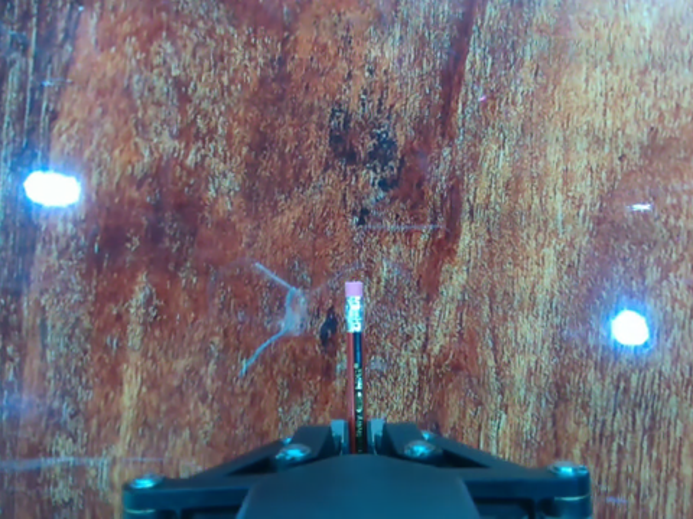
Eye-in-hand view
Estimate how far from the lens the surface at (507, 456) is. Measure in centimetres.
30.4 centimetres
Can you measure the surface at (507, 456) to the surface at (308, 221)? Measure in centimetres.
14.4 centimetres
i need the depth for the surface at (62, 268)
Measure in centimetres.
30.9 centimetres
If you stretched a string from the surface at (129, 64) straight to the surface at (482, 153), how long would it be? Measure in centimetres.
16.9 centimetres
Please report the distance between the lens and the surface at (129, 64). Measure in centimetres.
30.5 centimetres
From the viewpoint of this shot, is the surface at (482, 153) under 60 centimetres away? (Y/N)
Y
